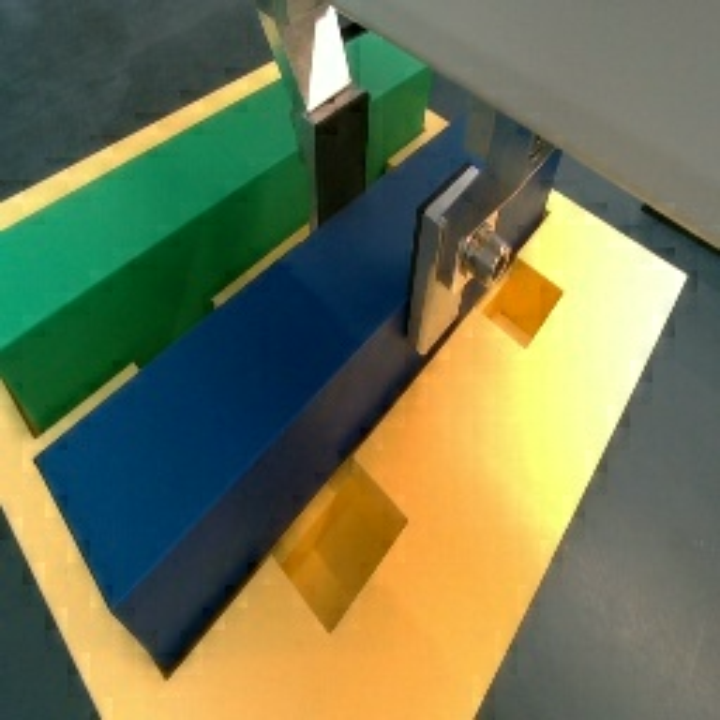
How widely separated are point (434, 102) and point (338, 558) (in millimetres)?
307

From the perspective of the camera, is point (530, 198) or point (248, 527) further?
point (530, 198)

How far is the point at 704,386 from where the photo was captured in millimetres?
227

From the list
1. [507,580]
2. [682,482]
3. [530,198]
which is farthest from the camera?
[682,482]

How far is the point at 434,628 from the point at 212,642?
57mm

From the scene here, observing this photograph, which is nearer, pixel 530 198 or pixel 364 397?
pixel 364 397

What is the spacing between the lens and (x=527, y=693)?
6.12 inches

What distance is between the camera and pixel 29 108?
0.260m

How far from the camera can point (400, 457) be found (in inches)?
5.43

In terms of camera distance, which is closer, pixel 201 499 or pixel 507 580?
pixel 201 499

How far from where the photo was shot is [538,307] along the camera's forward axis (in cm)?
18.8

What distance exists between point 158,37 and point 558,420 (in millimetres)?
314

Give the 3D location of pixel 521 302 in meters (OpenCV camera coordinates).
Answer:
(0.075, -0.020, 0.193)

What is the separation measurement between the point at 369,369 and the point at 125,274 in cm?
7.9

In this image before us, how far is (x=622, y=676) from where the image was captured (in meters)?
0.160

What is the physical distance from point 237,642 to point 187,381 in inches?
2.01

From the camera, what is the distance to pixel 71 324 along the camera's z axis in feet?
0.425

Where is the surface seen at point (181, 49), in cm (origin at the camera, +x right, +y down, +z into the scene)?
(-12.1, -16.8, 31.1)

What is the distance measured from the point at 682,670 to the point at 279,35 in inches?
8.29

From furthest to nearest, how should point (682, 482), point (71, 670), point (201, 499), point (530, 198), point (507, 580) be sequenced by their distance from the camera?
point (682, 482), point (530, 198), point (71, 670), point (507, 580), point (201, 499)

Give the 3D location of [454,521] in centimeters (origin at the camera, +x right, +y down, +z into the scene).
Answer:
(3.0, 3.5, 12.9)

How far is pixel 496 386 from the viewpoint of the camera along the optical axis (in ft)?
0.503

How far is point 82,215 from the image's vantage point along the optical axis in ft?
0.471
